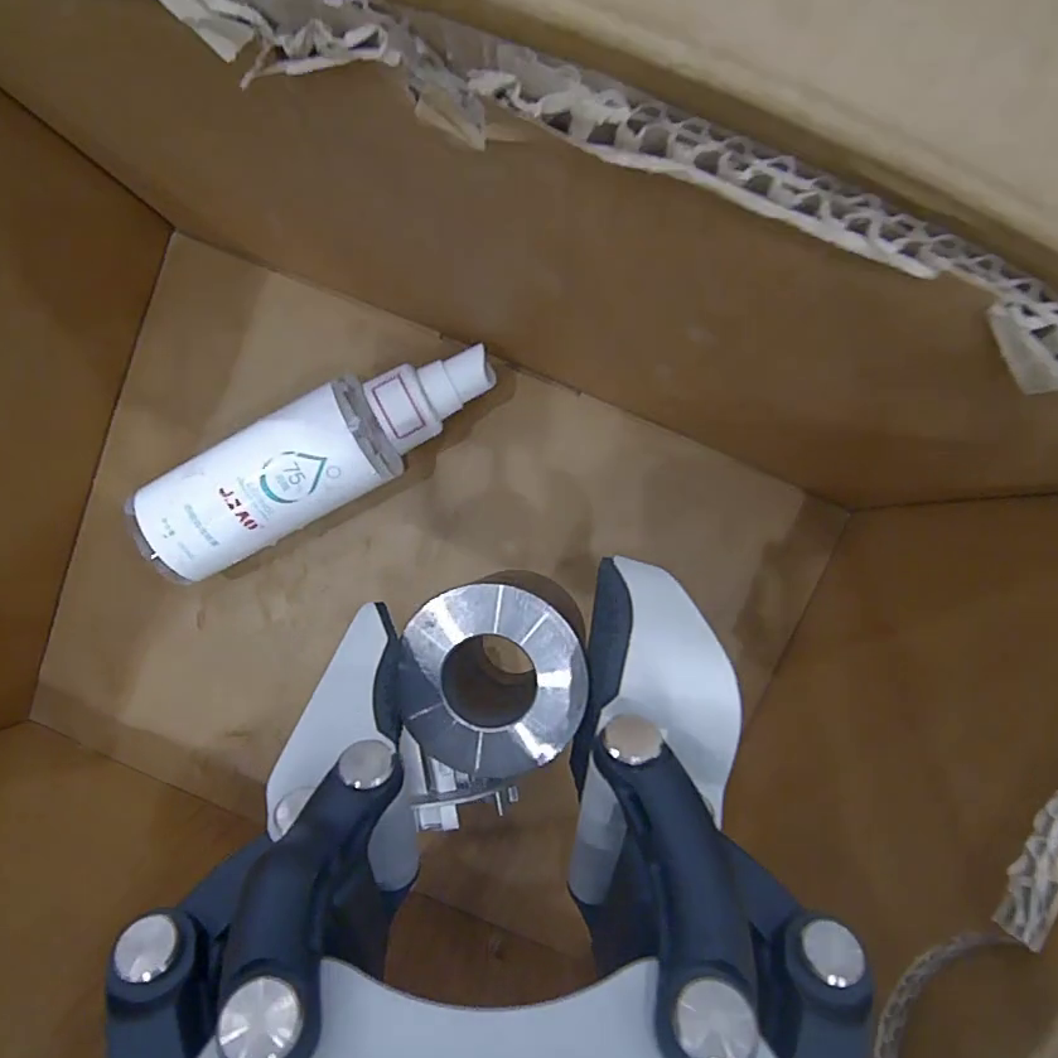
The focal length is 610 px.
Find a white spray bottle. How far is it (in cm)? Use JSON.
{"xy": [341, 440], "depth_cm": 20.6}
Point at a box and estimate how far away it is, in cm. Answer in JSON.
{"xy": [969, 532], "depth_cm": 15.6}
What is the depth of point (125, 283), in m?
0.220
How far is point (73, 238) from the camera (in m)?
0.191
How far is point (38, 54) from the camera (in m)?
0.120
